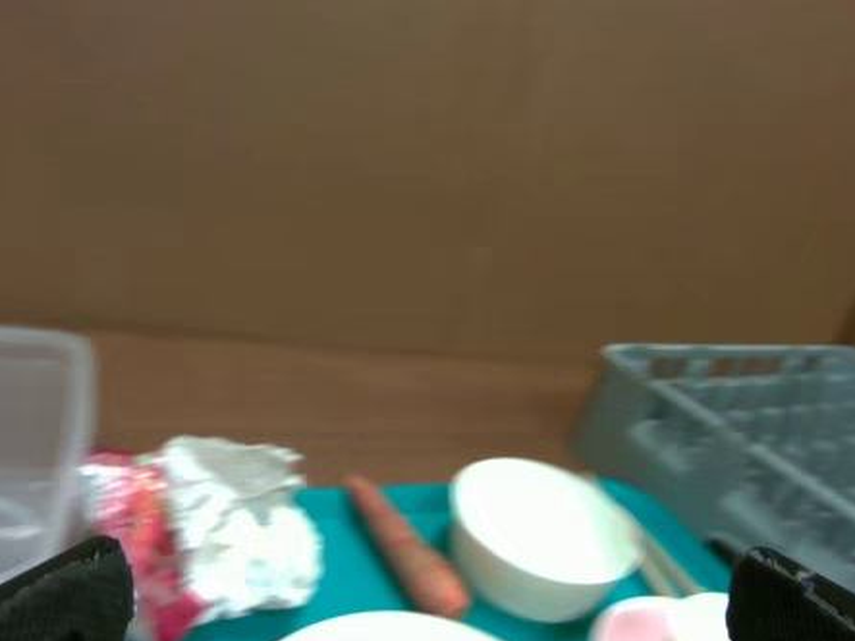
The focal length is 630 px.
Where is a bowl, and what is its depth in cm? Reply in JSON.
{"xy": [543, 549], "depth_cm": 40.9}
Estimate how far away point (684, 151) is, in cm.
71.5
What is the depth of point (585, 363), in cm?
80.5
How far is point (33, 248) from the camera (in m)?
0.530
